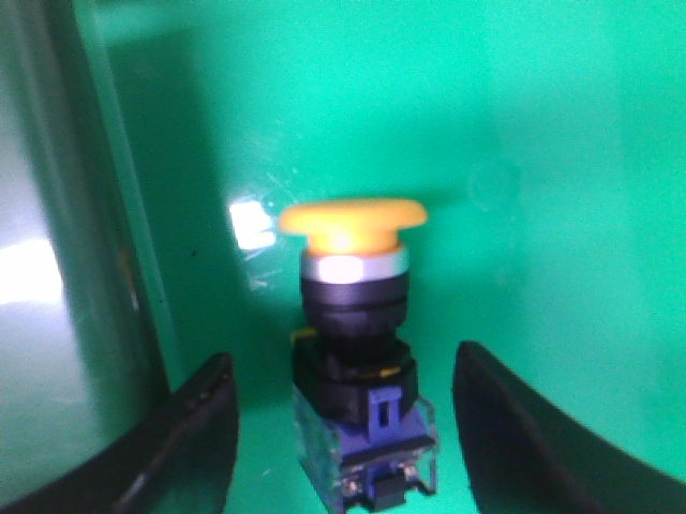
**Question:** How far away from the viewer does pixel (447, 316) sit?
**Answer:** 15.1 centimetres

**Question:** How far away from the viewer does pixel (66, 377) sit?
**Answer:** 10.1 centimetres

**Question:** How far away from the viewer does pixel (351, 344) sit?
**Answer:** 11.9 centimetres

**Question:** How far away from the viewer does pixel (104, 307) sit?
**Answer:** 10.3 centimetres

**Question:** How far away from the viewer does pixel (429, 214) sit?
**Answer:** 14.9 centimetres

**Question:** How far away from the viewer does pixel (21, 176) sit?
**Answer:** 9.6 centimetres

